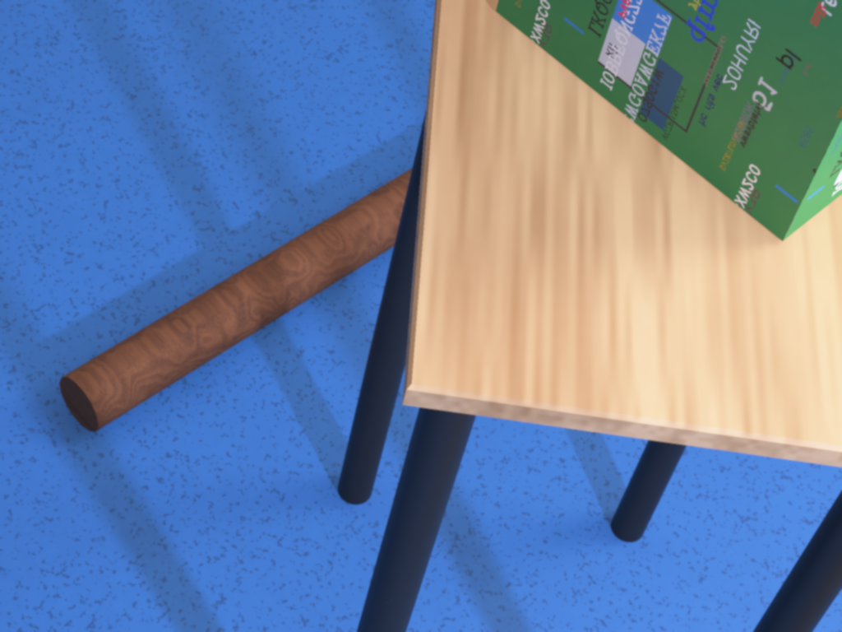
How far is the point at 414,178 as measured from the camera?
23.44 inches

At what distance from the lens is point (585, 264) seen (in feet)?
1.484

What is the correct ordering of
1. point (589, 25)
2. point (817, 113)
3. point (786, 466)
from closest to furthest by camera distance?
1. point (817, 113)
2. point (589, 25)
3. point (786, 466)

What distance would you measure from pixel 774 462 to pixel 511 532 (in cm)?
12.1

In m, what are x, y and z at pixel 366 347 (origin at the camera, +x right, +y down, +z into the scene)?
(-0.023, 0.013, 0.789)

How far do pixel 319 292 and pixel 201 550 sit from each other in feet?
0.427

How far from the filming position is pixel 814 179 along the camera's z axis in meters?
0.449

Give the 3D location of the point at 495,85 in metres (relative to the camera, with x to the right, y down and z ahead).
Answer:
(0.019, -0.059, 0.484)

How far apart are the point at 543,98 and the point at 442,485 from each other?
0.335ft

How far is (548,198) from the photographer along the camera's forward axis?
0.463 m

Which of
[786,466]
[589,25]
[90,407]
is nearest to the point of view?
[589,25]

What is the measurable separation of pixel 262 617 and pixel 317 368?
118mm

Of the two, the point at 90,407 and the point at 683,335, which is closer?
the point at 683,335

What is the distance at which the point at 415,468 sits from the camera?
1.542 feet

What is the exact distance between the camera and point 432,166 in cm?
46.4

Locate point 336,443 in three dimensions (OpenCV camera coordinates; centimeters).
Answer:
(-3.4, 5.1, 75.8)

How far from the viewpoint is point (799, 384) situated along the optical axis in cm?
44.1

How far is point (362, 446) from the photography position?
71.0 cm

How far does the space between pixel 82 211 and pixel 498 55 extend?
0.359m

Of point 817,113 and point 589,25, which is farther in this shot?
point 589,25

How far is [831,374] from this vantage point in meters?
0.444

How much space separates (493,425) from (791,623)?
271 millimetres

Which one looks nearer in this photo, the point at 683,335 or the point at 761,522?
the point at 683,335
